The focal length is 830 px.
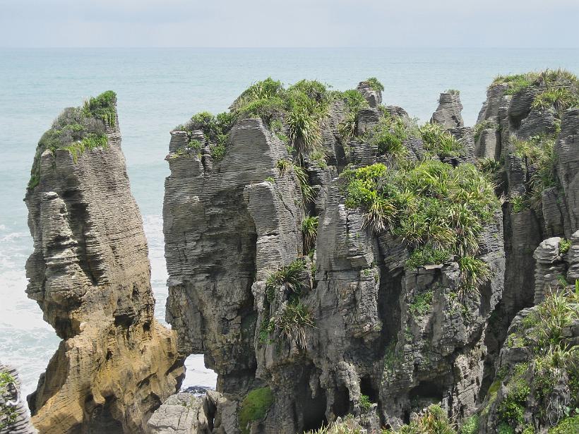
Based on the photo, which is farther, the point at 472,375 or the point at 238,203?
the point at 238,203

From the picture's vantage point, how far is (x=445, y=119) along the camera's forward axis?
36.5 metres

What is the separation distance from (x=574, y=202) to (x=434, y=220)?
447cm

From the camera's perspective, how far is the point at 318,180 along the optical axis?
24312 mm

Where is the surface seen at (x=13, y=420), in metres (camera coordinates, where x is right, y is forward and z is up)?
(-4.29, 12.88, -3.16)

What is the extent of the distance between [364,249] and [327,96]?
8220 millimetres

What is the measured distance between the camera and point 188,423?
25.7 meters

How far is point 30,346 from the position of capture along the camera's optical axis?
42281 mm

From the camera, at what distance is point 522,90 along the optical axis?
89.0 feet

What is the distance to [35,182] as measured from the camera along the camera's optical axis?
27.3 m

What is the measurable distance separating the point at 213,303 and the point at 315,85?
773 centimetres

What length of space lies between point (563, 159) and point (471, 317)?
18.6 ft

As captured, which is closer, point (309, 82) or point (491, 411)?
point (491, 411)

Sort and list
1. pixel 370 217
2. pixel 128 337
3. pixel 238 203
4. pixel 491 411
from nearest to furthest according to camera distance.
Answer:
pixel 491 411 → pixel 370 217 → pixel 238 203 → pixel 128 337

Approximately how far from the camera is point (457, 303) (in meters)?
19.4

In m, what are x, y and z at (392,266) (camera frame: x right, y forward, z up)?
(2.50, 20.14, -1.20)

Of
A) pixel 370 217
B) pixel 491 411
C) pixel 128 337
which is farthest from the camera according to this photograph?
pixel 128 337

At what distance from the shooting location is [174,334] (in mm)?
29750

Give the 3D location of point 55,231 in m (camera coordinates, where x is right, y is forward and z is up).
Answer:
(-7.41, 26.25, -0.47)

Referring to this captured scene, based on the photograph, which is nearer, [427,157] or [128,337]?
[427,157]

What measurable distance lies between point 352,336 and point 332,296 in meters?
1.10

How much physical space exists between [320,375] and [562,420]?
7761 mm

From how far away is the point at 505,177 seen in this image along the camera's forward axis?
81.6 feet
